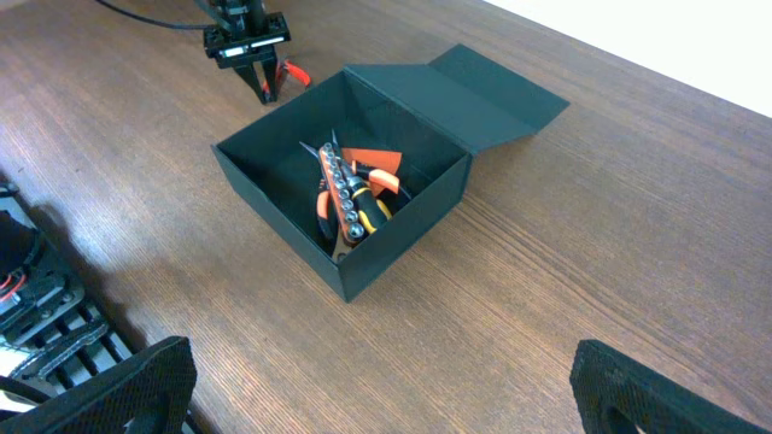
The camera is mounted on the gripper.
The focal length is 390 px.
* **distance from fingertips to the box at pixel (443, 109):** 40.9 centimeters
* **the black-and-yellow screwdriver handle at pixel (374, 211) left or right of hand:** Left
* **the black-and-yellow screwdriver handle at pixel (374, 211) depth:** 40.2 centimeters
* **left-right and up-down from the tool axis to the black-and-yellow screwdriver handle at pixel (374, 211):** Left 1.0 centimeters, down 9.2 centimeters
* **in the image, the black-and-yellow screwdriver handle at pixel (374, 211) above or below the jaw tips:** Above
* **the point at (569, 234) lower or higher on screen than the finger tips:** Higher
